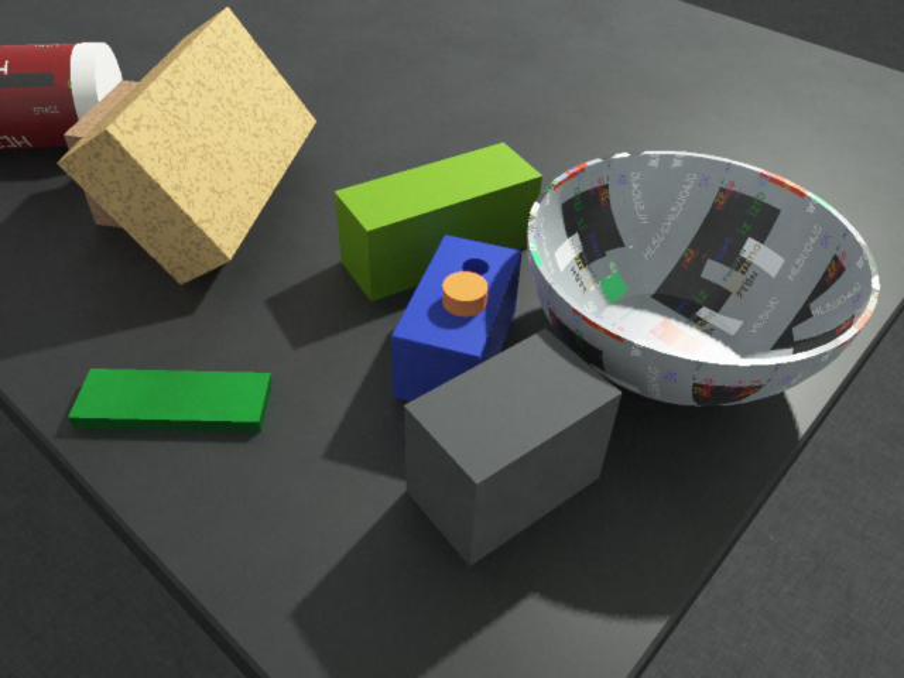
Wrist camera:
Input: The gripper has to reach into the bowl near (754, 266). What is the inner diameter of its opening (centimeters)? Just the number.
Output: 15
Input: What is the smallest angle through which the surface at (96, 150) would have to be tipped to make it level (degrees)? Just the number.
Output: 90
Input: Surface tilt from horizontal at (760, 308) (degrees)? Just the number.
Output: 45
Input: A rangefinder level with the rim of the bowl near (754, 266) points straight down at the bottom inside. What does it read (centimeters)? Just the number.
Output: 7
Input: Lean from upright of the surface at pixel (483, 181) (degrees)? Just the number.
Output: 90
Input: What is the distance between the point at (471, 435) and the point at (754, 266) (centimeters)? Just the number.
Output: 21
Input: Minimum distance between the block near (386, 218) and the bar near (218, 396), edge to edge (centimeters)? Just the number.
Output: 8
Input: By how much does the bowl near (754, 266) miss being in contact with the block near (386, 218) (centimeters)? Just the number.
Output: 3
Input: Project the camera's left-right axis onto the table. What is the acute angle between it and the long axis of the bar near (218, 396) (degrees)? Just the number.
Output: 0
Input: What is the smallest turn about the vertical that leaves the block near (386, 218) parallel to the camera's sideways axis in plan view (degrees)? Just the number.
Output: 30
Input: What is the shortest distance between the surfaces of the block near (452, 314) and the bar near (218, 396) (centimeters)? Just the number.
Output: 6
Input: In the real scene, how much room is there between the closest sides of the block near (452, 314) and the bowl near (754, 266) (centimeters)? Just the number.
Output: 1
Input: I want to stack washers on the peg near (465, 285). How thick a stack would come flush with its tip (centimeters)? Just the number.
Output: 1
